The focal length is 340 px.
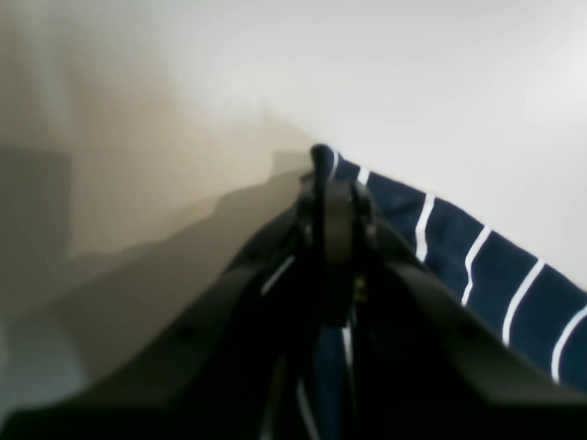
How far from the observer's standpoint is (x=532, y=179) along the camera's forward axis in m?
0.137

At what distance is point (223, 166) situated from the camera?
12.2cm

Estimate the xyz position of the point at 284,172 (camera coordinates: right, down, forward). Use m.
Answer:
(-0.003, -0.017, 0.124)

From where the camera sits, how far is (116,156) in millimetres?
118

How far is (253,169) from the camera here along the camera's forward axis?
0.123 m

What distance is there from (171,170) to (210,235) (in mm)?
25

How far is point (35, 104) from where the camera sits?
0.116 metres

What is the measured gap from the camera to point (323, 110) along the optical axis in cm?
12.6

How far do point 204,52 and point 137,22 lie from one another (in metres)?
0.023

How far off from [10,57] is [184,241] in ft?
0.255

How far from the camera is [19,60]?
0.116 meters

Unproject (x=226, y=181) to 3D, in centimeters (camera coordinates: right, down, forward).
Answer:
(-2.3, -1.3, 12.2)

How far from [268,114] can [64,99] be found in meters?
0.064

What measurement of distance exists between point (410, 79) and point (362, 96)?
0.070 ft

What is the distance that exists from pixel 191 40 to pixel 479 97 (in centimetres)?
11.2

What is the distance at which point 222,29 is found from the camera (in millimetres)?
122

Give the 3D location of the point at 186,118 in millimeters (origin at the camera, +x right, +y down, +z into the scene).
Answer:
(-36, -35, 121)

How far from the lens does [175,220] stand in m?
0.119
